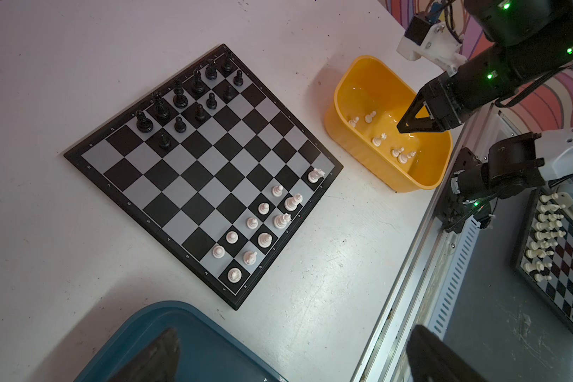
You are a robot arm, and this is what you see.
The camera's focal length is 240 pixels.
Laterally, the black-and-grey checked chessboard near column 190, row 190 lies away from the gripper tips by 14cm to the left.
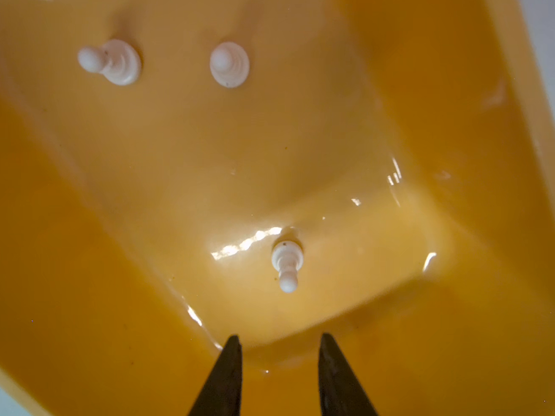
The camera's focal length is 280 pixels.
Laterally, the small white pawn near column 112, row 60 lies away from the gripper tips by 6cm to the left.
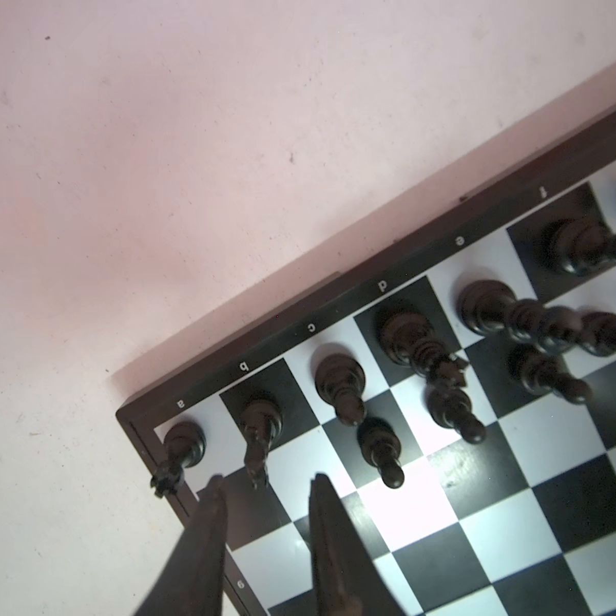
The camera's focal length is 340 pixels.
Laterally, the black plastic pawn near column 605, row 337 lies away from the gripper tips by 12cm to the right.
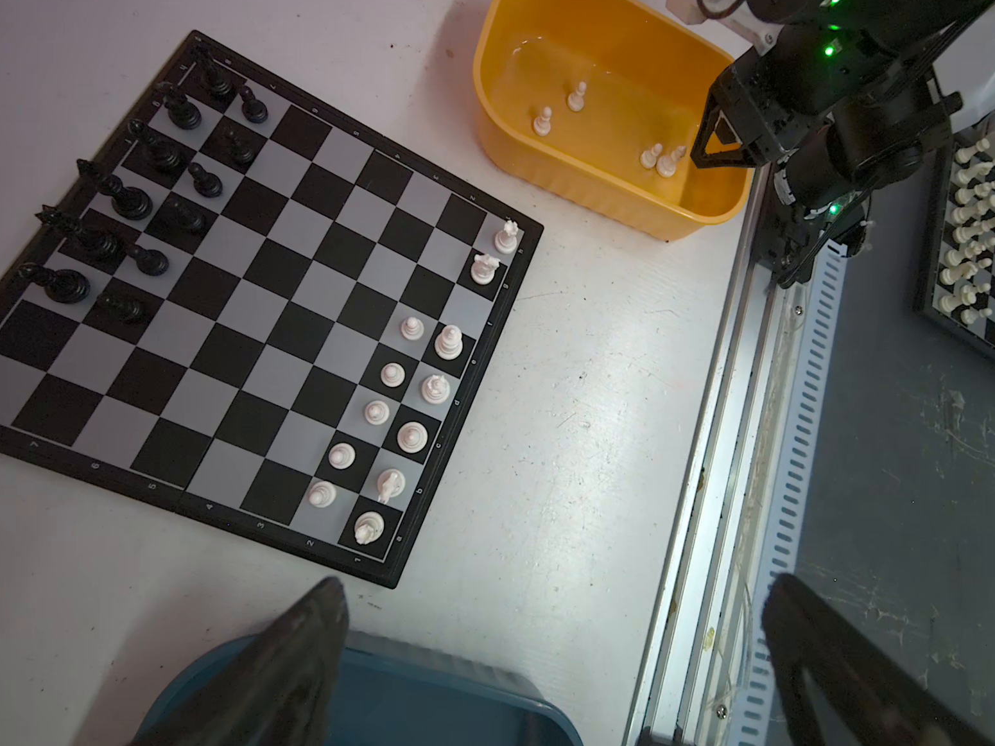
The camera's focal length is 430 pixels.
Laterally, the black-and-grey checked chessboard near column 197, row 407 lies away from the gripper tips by 22cm to the left.
